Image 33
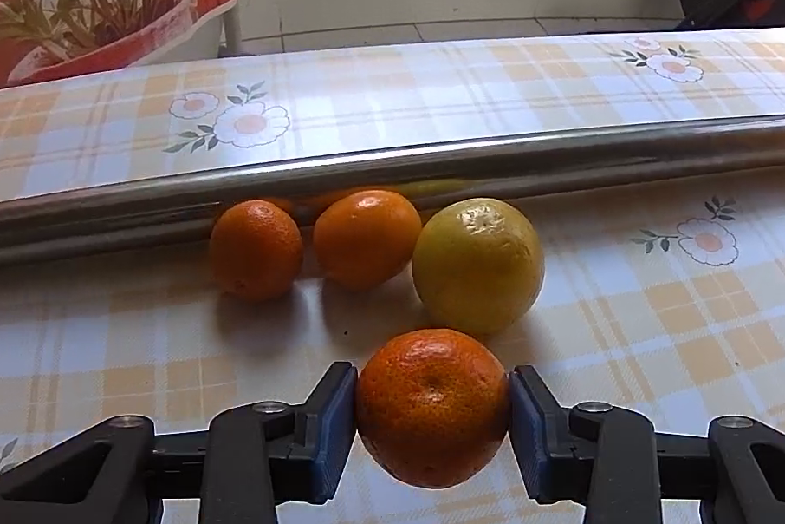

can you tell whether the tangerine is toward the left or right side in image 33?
left
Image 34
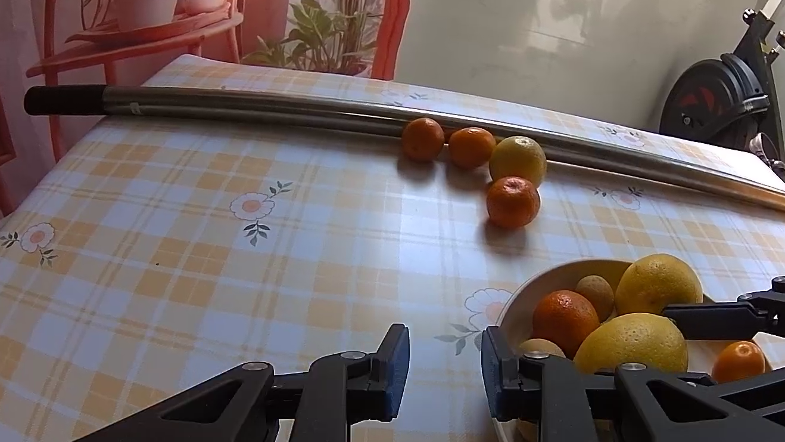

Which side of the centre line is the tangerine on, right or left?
right
